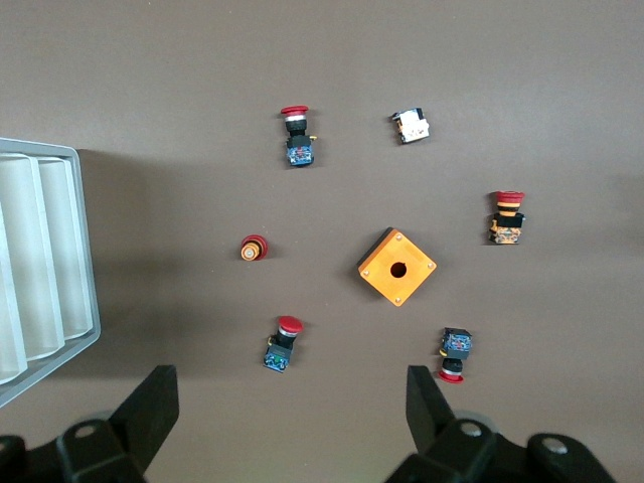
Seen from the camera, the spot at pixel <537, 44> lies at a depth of 53 cm.
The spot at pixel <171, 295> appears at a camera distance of 59 cm.
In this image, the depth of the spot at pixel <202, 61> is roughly 53 cm.
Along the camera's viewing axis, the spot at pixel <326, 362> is 61 cm out.
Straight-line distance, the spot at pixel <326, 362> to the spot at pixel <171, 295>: 26 cm.
